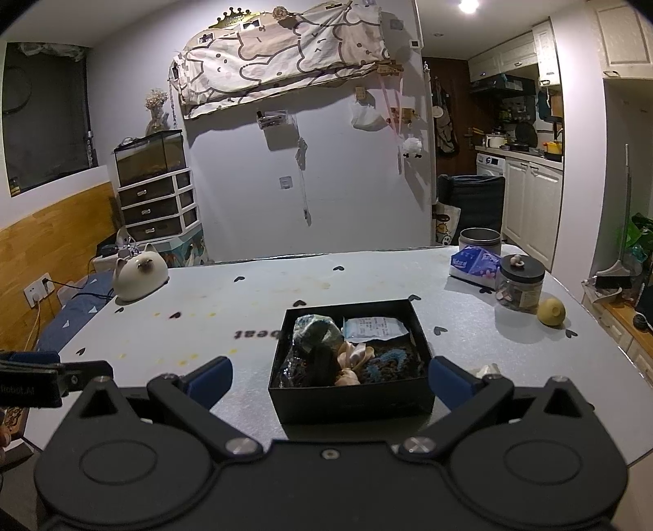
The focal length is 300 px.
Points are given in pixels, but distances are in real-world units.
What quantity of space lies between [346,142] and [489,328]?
1.074 meters

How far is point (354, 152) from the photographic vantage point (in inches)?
50.36

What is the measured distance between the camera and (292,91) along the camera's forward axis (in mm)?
1135

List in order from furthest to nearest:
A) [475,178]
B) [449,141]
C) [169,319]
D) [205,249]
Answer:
[449,141]
[205,249]
[475,178]
[169,319]

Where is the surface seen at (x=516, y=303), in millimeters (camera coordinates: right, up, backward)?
(358, -39, -514)

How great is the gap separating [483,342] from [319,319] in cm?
27.7

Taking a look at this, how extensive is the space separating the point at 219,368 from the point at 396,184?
4.460 ft

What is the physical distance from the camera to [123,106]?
3.750 ft

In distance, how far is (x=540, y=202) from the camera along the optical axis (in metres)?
1.883

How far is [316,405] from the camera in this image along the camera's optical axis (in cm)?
34.2

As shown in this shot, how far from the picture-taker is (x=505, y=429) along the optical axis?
0.054 m

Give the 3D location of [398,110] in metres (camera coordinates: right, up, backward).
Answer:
(0.286, 0.759, -1.156)

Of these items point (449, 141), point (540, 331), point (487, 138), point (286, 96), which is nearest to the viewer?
point (540, 331)

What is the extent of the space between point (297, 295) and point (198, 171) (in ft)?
3.509

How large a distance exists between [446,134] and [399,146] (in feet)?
7.504

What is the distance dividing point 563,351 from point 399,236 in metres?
1.110

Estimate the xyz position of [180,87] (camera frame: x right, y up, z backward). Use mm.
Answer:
(-719, 924, -1081)

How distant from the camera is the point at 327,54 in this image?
3.398ft

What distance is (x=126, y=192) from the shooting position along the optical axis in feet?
3.785

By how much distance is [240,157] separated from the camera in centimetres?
130.9

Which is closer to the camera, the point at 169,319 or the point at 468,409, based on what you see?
the point at 468,409

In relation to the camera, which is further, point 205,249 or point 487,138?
point 487,138

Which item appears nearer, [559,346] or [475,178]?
[559,346]
